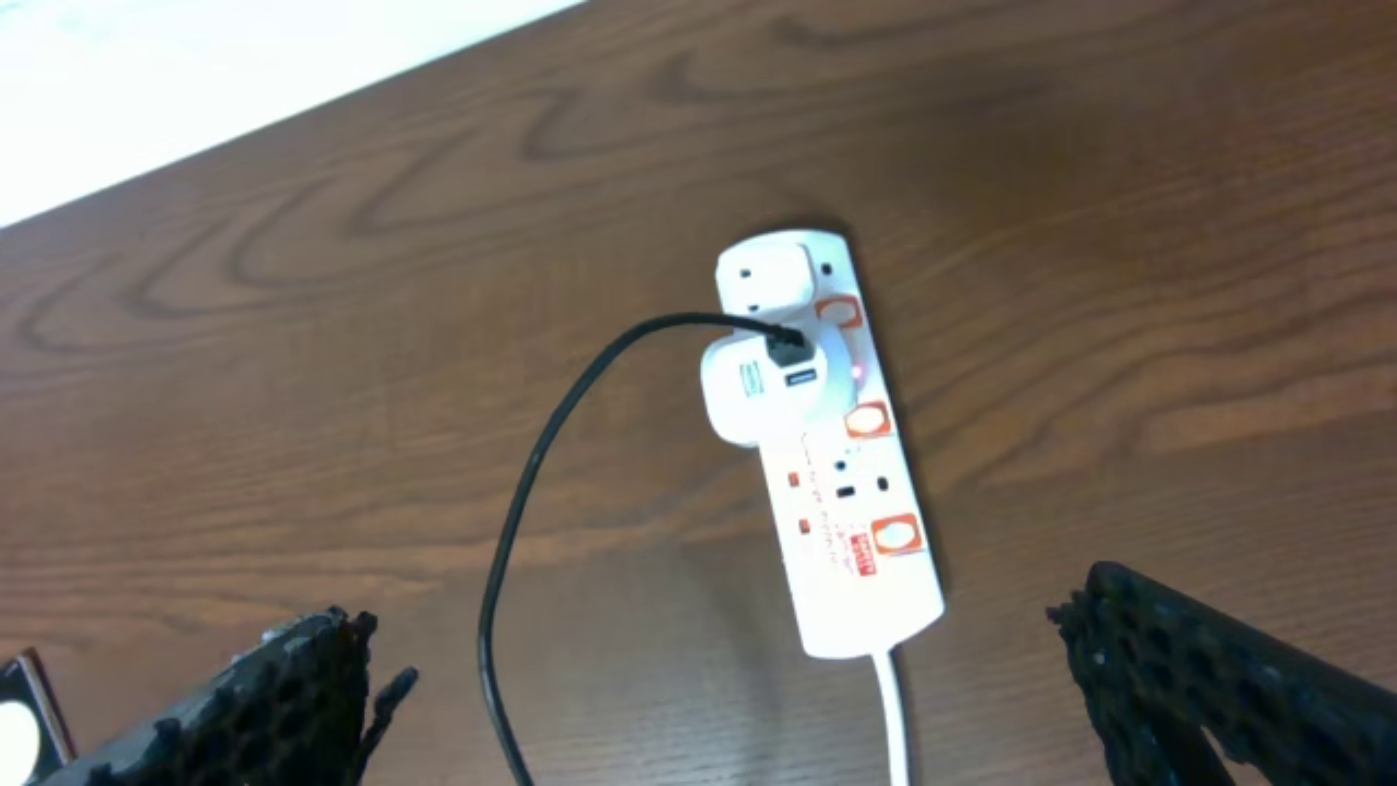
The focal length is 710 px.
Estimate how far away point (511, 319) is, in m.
0.428
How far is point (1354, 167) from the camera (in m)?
0.326
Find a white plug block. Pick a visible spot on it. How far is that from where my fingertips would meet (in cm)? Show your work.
Where the fingertips would meet: at (690, 649), depth ≈ 9.5 cm
White plug block: at (852, 522), depth ≈ 32.8 cm
Forward = object depth - fingertip depth = 32.8 - 9.5 = 23.3 cm
Right of the fingertips ≈ 7.4 cm
Down from the fingertips ≈ 2.7 cm
Distance = √(forward² + right² + down²) = √(23.3² + 7.4² + 2.7²) = 24.6 cm
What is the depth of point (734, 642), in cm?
35.4
